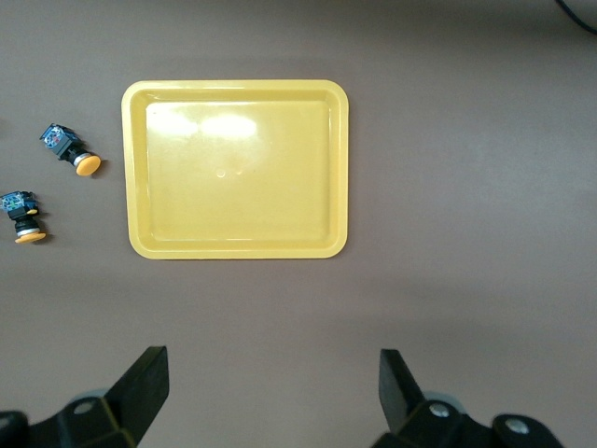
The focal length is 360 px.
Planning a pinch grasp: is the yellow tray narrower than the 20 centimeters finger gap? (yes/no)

no

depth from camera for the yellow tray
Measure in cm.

56.1 centimeters

